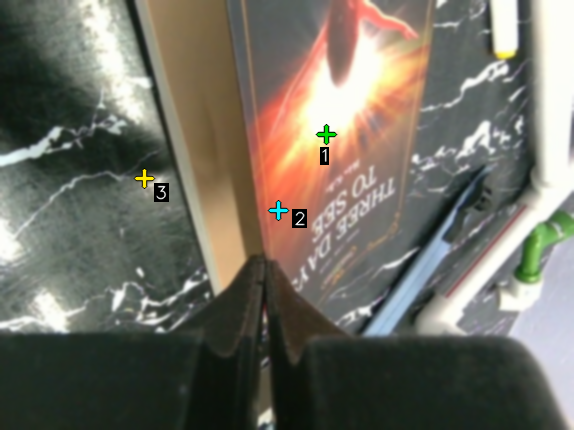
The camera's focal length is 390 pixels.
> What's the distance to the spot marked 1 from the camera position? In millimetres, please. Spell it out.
One hundred eighty-seven millimetres.
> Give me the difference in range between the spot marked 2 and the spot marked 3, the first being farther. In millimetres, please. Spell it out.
Twenty-nine millimetres.
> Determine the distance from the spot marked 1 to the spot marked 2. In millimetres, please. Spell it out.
Forty-three millimetres.
